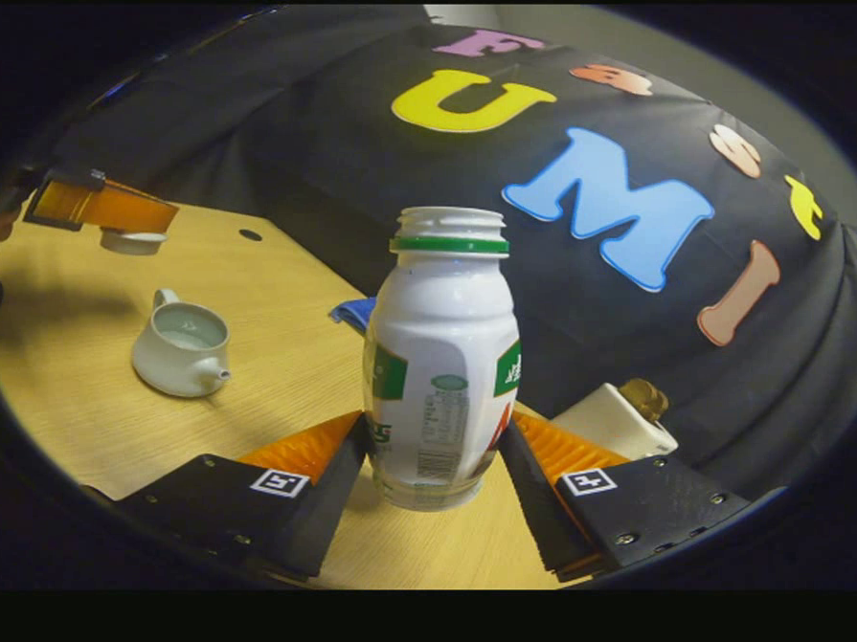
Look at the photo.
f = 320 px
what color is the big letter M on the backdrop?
Light blue
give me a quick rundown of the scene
A gripper is holding an open bottle upright over a wooden table, with a small teapot off to the left. Another gripper with orange fingers is at the left edge, and a container with something brown in it sits on the right. Behind the table is a dark cloth with colorful cutout letters on it.
Any idea how wide the uncapped bottle at pixel (440, 365) is?
2.2 inches
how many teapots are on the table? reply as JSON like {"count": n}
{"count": 1}
